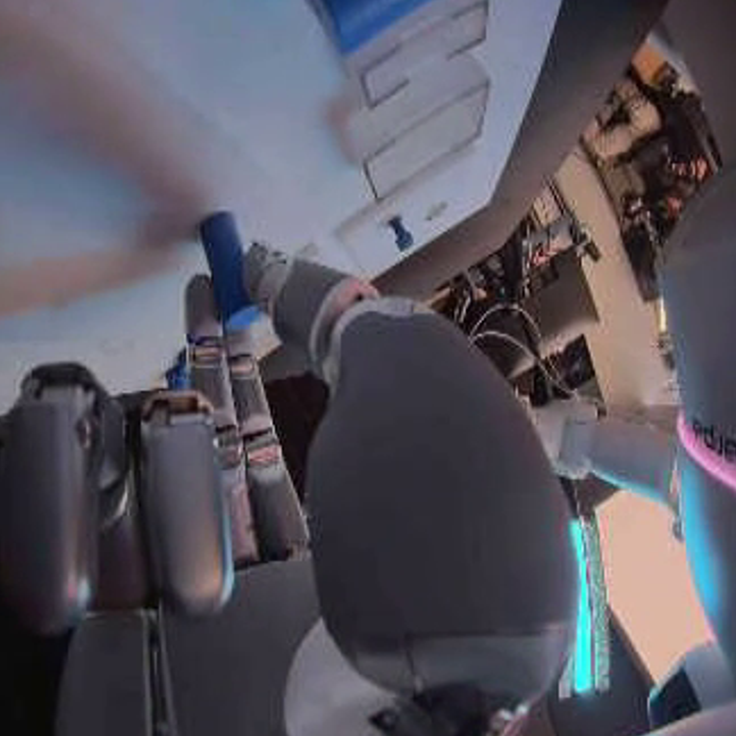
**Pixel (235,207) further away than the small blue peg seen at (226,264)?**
Yes.

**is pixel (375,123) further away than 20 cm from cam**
No.

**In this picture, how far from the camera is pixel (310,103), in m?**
0.103 m.

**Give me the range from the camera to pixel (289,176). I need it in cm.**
13.3 cm.

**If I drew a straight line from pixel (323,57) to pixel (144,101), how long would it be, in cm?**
6.1 cm.

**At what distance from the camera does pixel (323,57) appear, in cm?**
8.7 cm.

